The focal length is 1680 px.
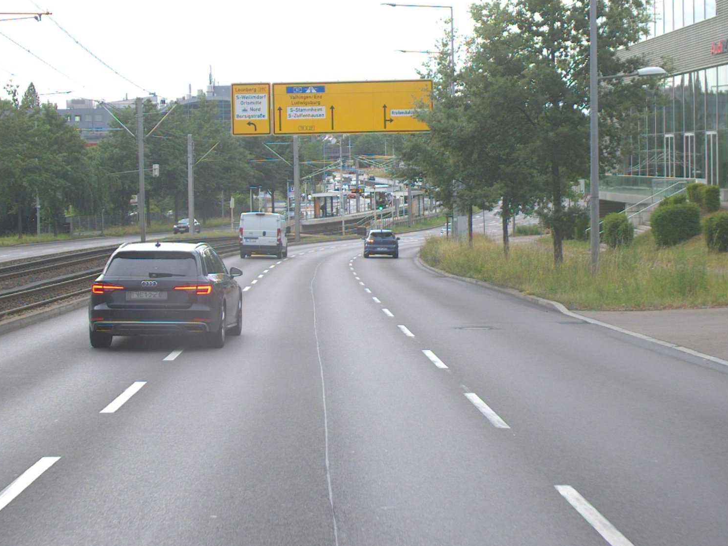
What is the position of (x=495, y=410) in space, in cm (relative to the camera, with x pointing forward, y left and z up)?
(1459, -113, -118)

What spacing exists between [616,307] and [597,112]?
11.1 metres

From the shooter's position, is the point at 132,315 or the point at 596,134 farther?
the point at 596,134

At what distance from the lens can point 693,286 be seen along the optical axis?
1236 inches

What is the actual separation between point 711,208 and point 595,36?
19945 millimetres

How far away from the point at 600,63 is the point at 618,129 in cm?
225

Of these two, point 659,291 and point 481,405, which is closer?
point 481,405

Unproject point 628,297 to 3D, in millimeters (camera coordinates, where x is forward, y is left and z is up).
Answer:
(32677, -5121, -462)

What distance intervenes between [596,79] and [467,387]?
25.4 metres

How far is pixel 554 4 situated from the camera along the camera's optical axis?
41.9 m

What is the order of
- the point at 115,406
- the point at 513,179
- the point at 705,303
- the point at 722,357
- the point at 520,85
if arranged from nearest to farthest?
1. the point at 115,406
2. the point at 722,357
3. the point at 705,303
4. the point at 520,85
5. the point at 513,179

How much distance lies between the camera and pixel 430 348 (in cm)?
2253

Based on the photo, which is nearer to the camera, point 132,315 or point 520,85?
point 132,315

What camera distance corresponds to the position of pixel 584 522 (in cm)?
905

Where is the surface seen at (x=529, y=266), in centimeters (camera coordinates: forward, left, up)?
(4612, -452, 19)

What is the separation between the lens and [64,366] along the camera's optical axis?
62.0ft

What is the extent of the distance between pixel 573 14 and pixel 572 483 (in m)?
32.4

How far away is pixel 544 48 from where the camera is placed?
44.9m

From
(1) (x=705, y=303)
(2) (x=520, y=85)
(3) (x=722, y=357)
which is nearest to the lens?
(3) (x=722, y=357)

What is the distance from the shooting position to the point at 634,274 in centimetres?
3357

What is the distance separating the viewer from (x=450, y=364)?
19505 mm

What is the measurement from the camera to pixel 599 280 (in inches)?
1436

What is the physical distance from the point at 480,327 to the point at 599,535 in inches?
737
